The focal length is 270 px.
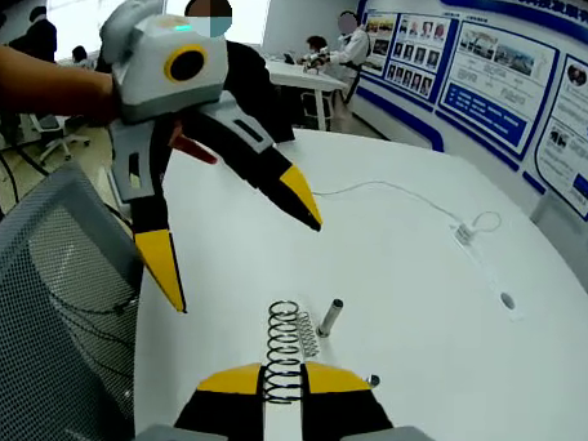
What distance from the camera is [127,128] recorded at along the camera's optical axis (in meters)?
0.151

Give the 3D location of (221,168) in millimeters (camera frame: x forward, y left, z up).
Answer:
(548, 151, 110)

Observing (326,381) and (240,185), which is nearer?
(326,381)

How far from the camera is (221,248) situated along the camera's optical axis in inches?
14.48

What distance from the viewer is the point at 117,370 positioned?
22.8cm

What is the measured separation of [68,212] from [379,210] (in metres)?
0.515

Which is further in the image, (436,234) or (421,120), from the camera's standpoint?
(421,120)

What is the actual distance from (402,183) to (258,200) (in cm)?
39.0

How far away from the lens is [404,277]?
15.24 inches

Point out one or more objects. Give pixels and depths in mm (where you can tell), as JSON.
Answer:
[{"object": "spring", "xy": [283, 350]}, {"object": "pin", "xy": [328, 316], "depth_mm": 268}]

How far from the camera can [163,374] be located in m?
0.213

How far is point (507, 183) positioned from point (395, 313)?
7.357 feet

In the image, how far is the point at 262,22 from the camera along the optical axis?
355.1cm

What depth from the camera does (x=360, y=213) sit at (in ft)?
1.651

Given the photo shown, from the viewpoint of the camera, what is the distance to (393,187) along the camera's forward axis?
62.6cm

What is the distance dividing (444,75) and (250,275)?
9.924ft

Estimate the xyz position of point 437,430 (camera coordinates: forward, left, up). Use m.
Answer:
(0.202, -0.163, -0.227)
